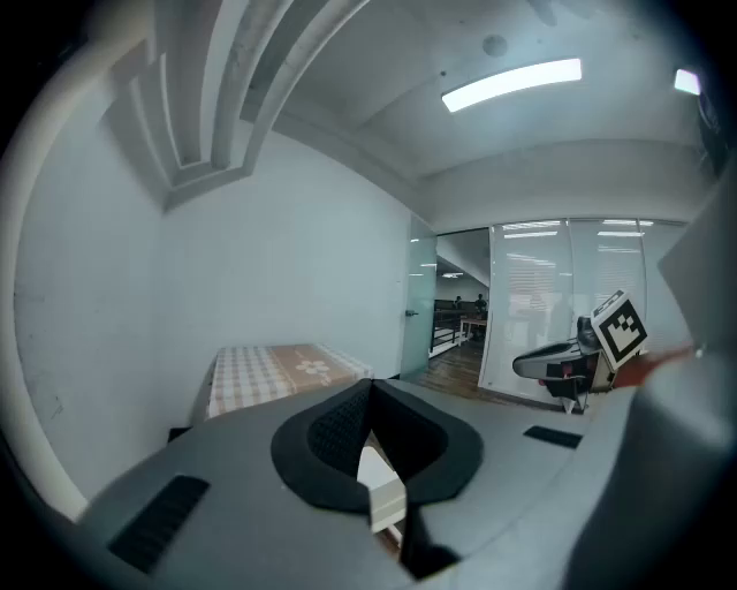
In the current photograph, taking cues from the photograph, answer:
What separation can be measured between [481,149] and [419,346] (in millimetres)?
3003

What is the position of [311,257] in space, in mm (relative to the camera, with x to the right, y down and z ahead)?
(-494, -308, 1391)

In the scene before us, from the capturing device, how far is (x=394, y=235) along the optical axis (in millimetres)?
2112

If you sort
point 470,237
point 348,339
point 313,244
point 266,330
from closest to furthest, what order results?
point 266,330, point 313,244, point 348,339, point 470,237

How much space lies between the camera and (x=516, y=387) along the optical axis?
1.755 m

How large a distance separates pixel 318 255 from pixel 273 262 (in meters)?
0.384

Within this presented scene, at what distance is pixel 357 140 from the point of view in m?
1.783

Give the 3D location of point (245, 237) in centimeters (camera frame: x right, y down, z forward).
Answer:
(-87.2, -39.5, 103.2)

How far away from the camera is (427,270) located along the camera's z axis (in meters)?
2.582

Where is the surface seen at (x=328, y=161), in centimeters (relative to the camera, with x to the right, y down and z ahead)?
(-40.4, -127.9, 141.4)

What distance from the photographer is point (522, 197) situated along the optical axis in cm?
169.1

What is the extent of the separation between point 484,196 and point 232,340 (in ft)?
10.820

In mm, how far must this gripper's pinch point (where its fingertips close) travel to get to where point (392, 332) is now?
2080

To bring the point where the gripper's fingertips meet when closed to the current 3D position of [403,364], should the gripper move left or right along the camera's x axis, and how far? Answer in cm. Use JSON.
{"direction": "right", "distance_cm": 42.3}

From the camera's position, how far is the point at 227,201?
90.8 centimetres

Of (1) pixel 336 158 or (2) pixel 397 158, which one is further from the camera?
(2) pixel 397 158

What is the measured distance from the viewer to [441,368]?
2.786 m

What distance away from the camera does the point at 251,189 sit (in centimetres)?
100.8

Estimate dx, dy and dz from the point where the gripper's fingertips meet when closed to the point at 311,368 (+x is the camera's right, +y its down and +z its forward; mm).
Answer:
(-327, 345, 758)

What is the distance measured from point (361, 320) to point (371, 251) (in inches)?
29.51

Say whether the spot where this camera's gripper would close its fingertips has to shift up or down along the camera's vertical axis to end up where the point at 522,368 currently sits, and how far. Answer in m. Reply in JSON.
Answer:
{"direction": "down", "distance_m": 0.062}

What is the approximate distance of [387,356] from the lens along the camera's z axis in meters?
2.077

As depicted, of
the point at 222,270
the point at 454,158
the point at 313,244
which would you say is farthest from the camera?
the point at 454,158

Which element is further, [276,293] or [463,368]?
[463,368]

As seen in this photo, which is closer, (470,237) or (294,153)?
(294,153)

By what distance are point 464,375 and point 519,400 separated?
38.25 inches

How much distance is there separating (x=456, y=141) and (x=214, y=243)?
2893 millimetres
